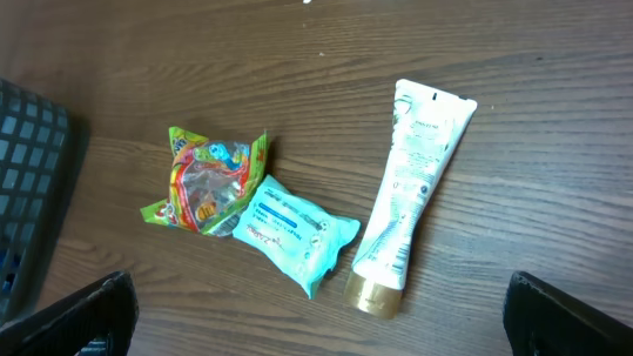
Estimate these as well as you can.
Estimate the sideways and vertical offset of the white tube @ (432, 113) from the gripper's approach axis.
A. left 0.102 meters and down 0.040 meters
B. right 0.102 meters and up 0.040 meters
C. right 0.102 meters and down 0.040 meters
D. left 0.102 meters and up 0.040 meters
C. right 0.102 meters and down 0.040 meters
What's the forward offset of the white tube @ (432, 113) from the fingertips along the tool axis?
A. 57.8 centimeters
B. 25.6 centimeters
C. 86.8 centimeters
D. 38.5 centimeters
B. 25.6 centimeters
